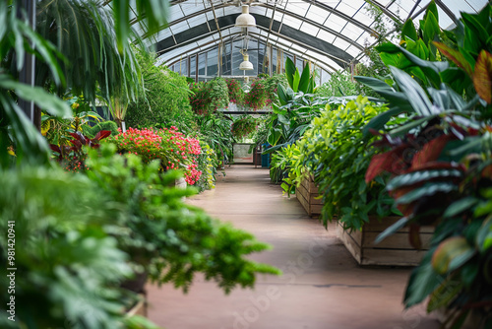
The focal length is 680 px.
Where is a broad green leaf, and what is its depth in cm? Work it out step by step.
Location: (420, 177)
Edge pixels: (386, 186), (461, 171)
Size in pixels = √((461 − 386)² + (186 − 171)²) = 76 px
Actual size ≈ 41.8 cm
Distance from the camera = focal length × actual size / size in pixels = 680 × 41.8 / 76 = 374.0 cm
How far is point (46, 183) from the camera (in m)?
3.009
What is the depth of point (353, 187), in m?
5.312
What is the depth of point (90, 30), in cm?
531.0
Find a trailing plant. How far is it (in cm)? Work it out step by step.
Location: (171, 227)
Edge pixels: (89, 162), (252, 286)
Size in pixels = √((252 − 89)² + (286 − 162)²) = 205 px
Actual size ≈ 108.4 cm
Distance from the camera = focal length × actual size / size in pixels = 680 × 108.4 / 205 = 359.6 cm
